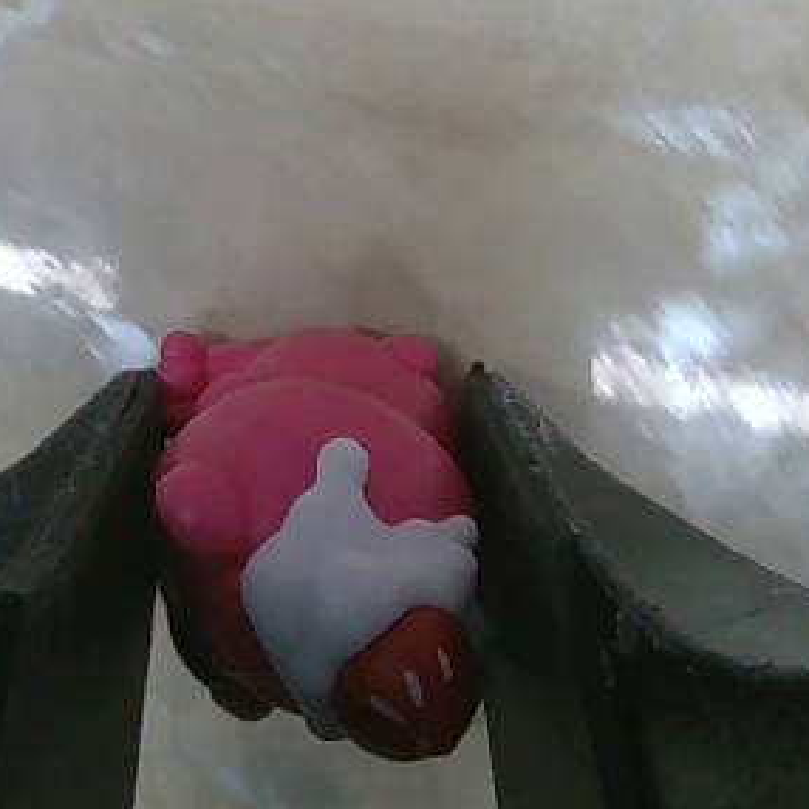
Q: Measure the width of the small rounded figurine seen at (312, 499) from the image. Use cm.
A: 3 centimetres
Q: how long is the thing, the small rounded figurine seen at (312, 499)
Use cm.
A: 5 centimetres
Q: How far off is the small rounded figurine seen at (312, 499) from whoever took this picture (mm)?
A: 109 millimetres
